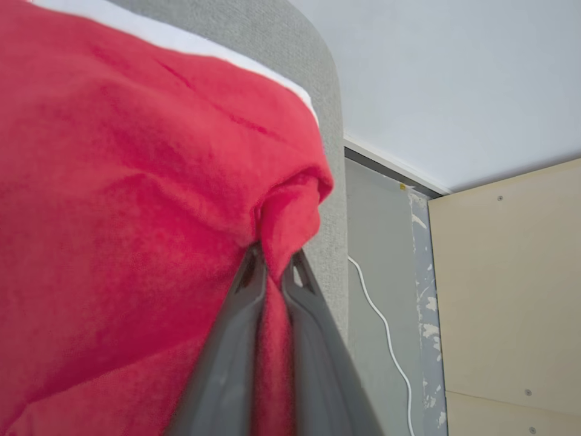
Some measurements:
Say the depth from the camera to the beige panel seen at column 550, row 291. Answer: 0.628 metres
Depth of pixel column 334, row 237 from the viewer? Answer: 0.241 metres
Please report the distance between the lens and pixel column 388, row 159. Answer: 0.778 metres
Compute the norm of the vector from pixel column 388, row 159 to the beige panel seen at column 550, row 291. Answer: 0.472 metres
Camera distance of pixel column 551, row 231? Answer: 0.651 metres
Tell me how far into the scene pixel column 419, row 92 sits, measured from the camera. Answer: 0.560 metres
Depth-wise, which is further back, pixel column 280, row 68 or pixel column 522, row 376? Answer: pixel column 522, row 376
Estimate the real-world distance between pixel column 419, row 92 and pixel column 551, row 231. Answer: 0.444 metres
